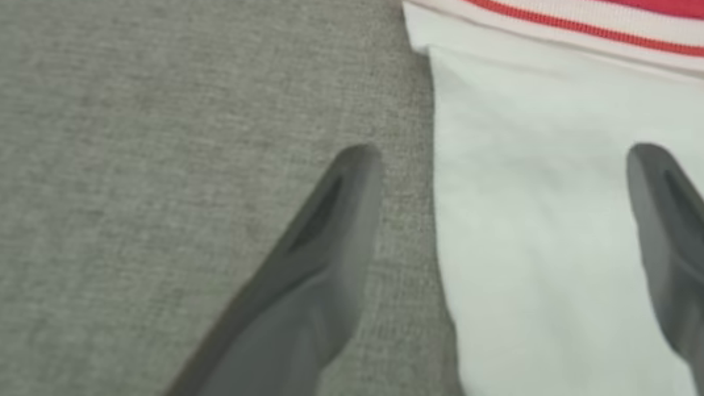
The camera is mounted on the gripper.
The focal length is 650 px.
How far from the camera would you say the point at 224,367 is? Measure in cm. ~7.3 cm.
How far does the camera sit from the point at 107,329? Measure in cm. ~13.3 cm.
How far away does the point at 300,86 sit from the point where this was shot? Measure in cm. ~15.9 cm.
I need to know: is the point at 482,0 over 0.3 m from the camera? No.
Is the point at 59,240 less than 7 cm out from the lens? No.
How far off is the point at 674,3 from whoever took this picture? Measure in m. ~0.155 m.
